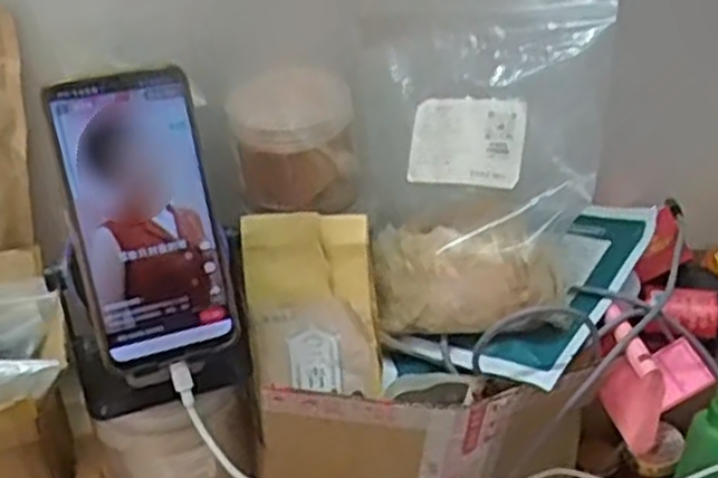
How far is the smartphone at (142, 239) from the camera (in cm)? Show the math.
Opposite edges: (108, 74), (175, 360)
True size across the line of sight ≈ 16.8 cm
Size in the image = √((175 - 108)² + (360 - 74)²) = 294 px
Focal length ≈ 880 px
Depth = focal length × true size / size in the image = 880 × 16.8 / 294 = 50.3 cm
